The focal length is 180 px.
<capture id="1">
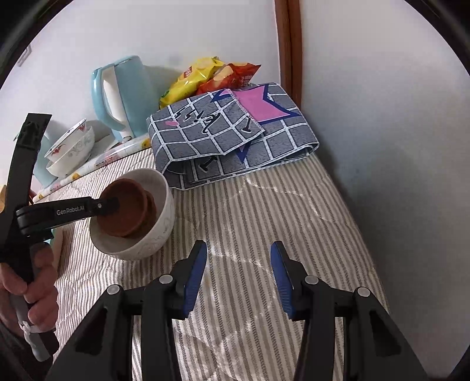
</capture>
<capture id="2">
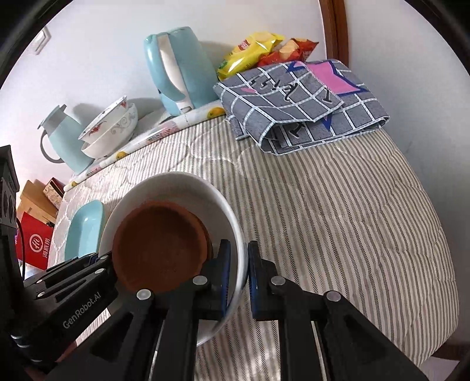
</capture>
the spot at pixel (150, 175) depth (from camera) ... 30 centimetres
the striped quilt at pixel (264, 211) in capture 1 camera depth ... 23 centimetres
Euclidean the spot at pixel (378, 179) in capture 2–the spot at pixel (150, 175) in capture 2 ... 37 centimetres
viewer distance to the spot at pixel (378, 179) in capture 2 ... 19 centimetres
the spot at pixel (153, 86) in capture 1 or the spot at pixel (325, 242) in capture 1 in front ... the spot at pixel (325, 242) in capture 1
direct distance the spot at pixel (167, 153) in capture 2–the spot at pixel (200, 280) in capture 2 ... 30 centimetres
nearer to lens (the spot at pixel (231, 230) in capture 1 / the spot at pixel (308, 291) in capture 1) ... the spot at pixel (308, 291) in capture 1
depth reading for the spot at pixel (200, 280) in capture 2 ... 8 centimetres
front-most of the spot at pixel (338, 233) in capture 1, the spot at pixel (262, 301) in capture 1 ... the spot at pixel (262, 301) in capture 1
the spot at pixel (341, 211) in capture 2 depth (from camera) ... 19 centimetres
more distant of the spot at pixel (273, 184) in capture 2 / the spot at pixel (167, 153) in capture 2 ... the spot at pixel (167, 153) in capture 2
